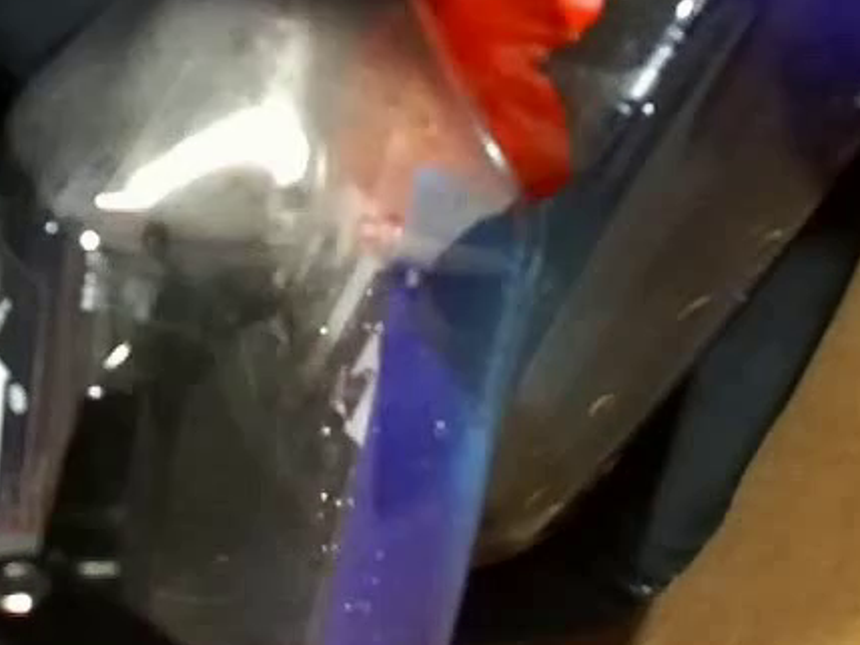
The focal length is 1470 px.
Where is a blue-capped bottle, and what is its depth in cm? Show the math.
Location: (253, 251)
Edges: (7, 135), (529, 254)
Size in pixels = √((529 − 7)² + (254 − 135)²) = 535 px
Physical size ≈ 6.3 cm
Distance = focal length × physical size / size in pixels = 1470 × 6.3 / 535 = 17.3 cm
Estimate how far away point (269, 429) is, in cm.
16.8
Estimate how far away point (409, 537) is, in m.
0.18
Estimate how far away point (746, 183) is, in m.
0.22
